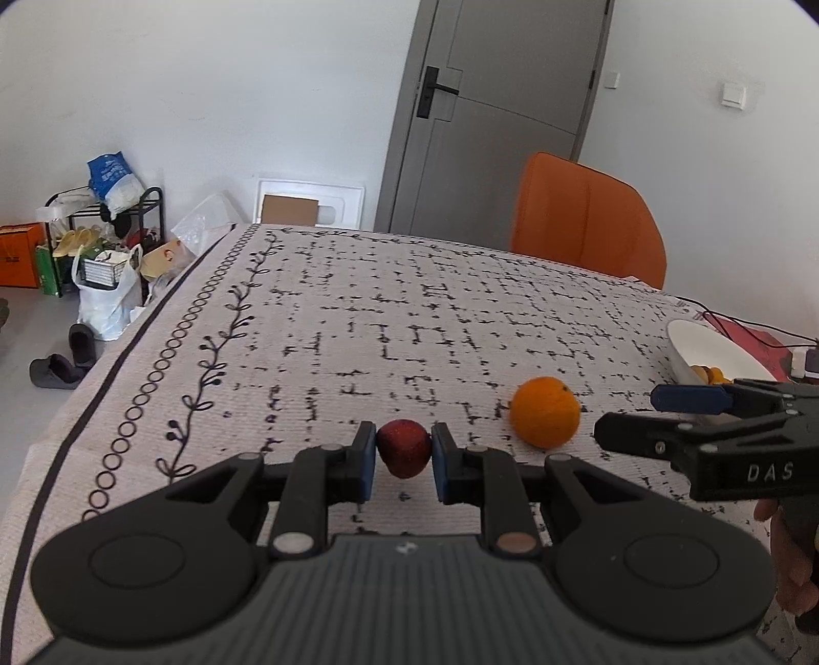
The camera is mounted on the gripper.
### Quick check: the dark red fruit wider than 3 centimetres?
No

### distance from camera to the pale cloth?
28.2 centimetres

### How far are the dark red fruit seen at [404, 447] and the bowl seen at [701, 343] from each other?
39.2 centimetres

### In this picture, how far from the camera is the orange chair?
77.8 centimetres

